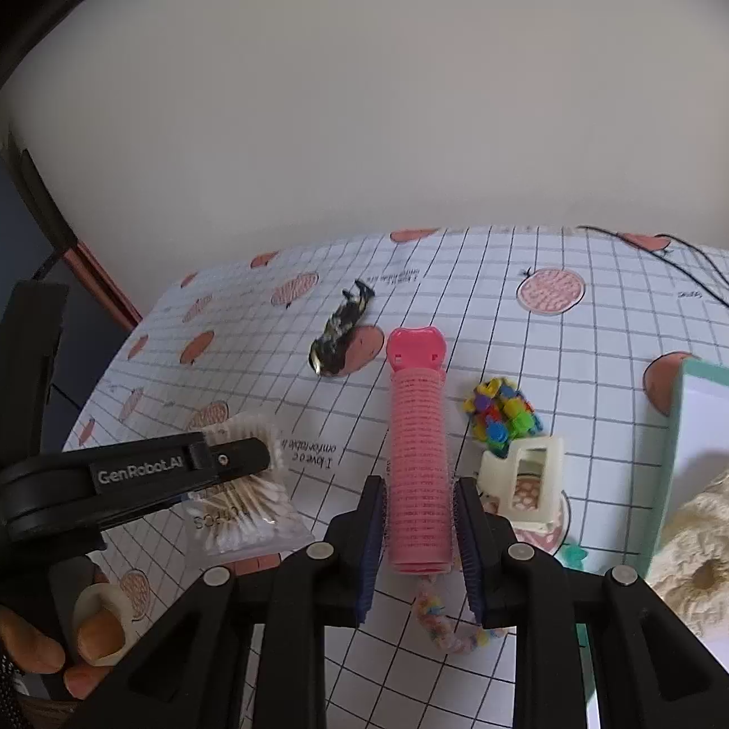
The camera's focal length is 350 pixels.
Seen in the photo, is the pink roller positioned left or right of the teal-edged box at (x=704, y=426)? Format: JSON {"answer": "left"}
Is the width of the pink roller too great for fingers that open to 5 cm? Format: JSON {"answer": false}
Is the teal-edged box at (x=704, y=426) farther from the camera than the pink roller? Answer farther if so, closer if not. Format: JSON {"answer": "farther"}
